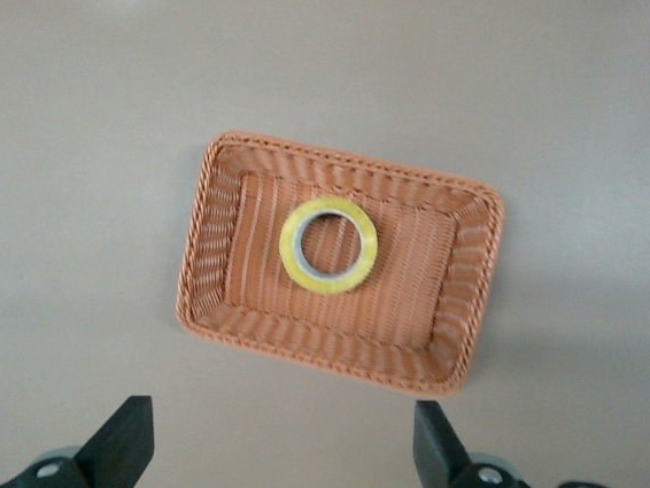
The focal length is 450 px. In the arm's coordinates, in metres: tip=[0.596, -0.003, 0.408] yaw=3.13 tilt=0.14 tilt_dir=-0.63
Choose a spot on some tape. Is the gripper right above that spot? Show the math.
Tape: pixel (289, 249)
Spot straight below the gripper: (340, 301)
Gap right in the image ≈ -0.060 m
Gap up in the image ≈ 0.067 m
Image right, in the arm's axes = (cos(yaw), sin(yaw)) = (cos(3.13), sin(3.13)) = (-1.000, 0.012)
Image up, in the arm's axes = (-sin(yaw), cos(yaw)) = (-0.012, -1.000)
Move = gap right × image right + gap up × image up = -0.060 × (-1.000, 0.012) + 0.067 × (-0.012, -1.000) = (0.059, -0.068) m
Target = tip + move = (0.596, -0.003) + (0.059, -0.068) = (0.655, -0.071) m
Length of the move = √(0.059² + (-0.068)²) = 0.090 m
Lined up (within 0.02 m)? 0.090 ≥ 0.02, so no
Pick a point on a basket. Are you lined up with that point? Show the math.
Basket: pixel (214, 242)
Spot straight below the gripper: (340, 301)
Gap right in the image ≈ -0.154 m
Gap up in the image ≈ 0.077 m
Image right, in the arm's axes = (cos(yaw), sin(yaw)) = (cos(3.13), sin(3.13)) = (-1.000, 0.012)
Image up, in the arm's axes = (-sin(yaw), cos(yaw)) = (-0.012, -1.000)
Move = gap right × image right + gap up × image up = -0.154 × (-1.000, 0.012) + 0.077 × (-0.012, -1.000) = (0.153, -0.079) m
Target = tip + move = (0.596, -0.003) + (0.153, -0.079) = (0.749, -0.082) m
Length of the move = √(0.153² + (-0.079)²) = 0.172 m
Lined up (within 0.02 m)? 0.172 ≥ 0.02, so no
